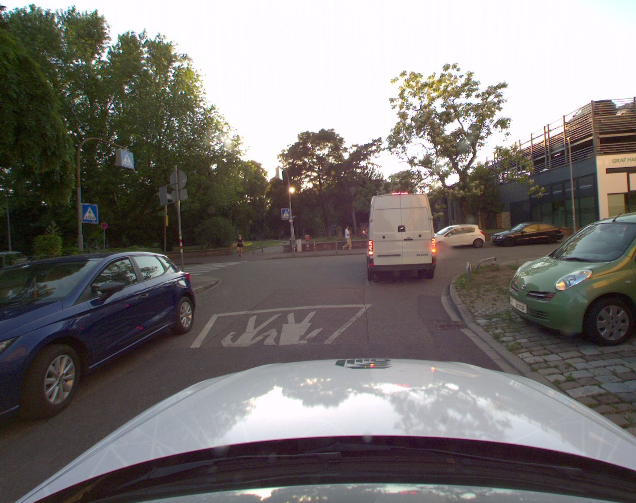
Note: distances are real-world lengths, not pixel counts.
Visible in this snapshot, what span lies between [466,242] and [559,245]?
54.8 ft

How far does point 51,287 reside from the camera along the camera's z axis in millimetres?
4813

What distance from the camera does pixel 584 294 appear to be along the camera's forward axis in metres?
3.75

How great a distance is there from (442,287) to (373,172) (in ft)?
194

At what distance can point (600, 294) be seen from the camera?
387 cm

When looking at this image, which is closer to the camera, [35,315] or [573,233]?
[35,315]

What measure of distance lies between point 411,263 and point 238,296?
187 inches

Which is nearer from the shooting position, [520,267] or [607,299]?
[607,299]

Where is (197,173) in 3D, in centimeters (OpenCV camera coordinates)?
(-1013, -668, 3003)

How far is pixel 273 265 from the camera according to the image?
1804cm

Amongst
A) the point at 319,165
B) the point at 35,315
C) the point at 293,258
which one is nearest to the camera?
the point at 35,315

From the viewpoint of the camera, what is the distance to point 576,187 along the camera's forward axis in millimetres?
24177

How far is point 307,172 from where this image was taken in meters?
41.9

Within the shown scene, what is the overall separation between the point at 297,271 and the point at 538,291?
408 inches

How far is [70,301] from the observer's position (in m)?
3.79

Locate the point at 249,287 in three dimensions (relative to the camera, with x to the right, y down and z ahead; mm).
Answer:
(-2043, 1055, 10807)

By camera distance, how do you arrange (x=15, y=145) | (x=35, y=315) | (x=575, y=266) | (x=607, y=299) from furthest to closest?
(x=15, y=145) → (x=575, y=266) → (x=607, y=299) → (x=35, y=315)

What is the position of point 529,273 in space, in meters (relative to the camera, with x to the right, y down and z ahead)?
(3.11, 0.32, 4.60)

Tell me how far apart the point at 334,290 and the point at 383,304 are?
1932 mm

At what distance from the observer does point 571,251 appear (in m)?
4.56

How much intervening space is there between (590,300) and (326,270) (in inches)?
404

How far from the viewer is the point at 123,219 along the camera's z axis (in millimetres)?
34684

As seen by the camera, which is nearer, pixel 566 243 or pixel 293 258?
pixel 566 243
